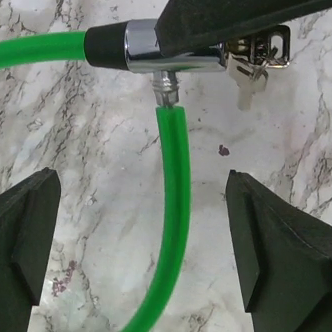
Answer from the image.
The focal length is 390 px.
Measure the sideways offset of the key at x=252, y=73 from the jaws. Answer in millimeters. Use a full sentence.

Laterally, the key at x=252, y=73 lies away from the gripper tips by 44 mm to the right.

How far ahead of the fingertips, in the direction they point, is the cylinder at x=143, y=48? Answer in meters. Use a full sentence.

Depth-wise, along the approach, the cylinder at x=143, y=48 lies in front of the fingers by 0.040 m.

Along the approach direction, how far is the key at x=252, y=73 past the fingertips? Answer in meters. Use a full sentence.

Measured along the approach axis, the fingertips are short of the key at x=252, y=73 by 0.040 m.

